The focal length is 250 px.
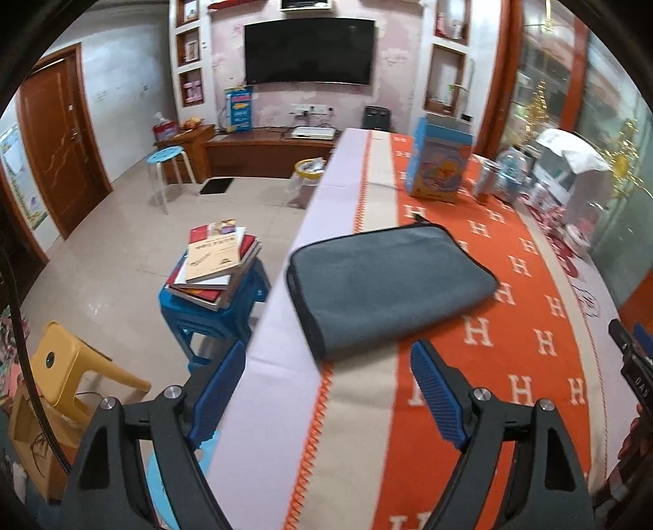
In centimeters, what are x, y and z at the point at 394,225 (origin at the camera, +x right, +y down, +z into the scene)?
(12.6, -9.3, 44.1)

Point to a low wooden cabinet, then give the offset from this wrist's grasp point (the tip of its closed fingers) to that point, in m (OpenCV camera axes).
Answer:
[261, 153], offset (-0.532, -1.072, 1.766)

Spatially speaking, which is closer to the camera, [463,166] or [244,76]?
[463,166]

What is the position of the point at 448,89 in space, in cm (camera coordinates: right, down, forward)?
(102.5, -154.3, 145.7)

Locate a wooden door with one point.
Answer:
(61, 139)

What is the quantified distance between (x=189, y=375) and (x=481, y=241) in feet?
3.867

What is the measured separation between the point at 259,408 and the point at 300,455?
2.61 inches

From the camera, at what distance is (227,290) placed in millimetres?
604

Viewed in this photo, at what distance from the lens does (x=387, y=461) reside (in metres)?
0.194

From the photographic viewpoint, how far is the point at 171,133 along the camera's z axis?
1.680 metres

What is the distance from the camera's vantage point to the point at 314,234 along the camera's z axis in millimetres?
414

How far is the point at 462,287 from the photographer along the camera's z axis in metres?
0.322

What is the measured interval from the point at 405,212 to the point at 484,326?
0.271 meters

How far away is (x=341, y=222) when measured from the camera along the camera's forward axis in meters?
0.437

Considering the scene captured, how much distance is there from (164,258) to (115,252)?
564 mm

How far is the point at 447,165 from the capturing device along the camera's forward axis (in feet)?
1.469

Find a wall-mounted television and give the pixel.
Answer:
[309,51]

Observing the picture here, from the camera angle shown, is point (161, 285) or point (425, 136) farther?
point (161, 285)

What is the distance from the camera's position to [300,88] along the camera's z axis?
172.7 cm

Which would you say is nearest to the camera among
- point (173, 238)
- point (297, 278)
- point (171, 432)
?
point (171, 432)
